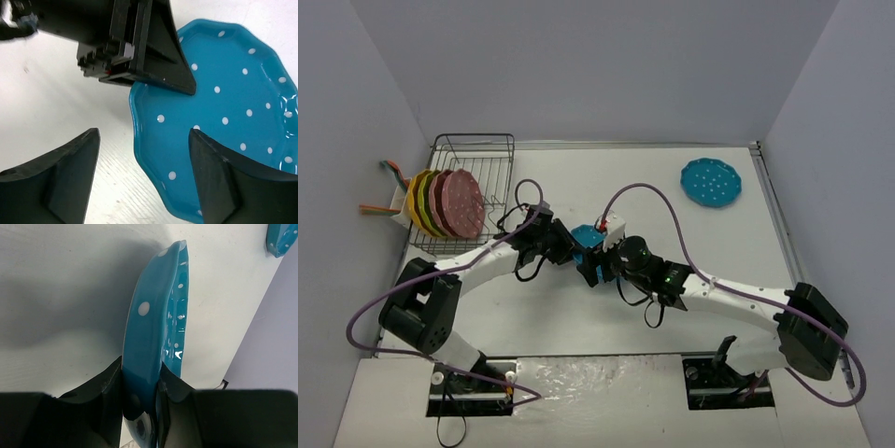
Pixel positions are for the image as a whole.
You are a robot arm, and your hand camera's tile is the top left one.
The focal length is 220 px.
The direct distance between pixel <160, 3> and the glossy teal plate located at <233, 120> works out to 13cm.
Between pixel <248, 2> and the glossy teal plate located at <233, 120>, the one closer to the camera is the glossy teal plate located at <233, 120>.
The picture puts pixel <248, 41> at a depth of 24cm.
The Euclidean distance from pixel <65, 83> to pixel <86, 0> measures 21cm.
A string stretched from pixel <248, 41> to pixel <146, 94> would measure 13cm.
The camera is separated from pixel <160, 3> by 16cm.
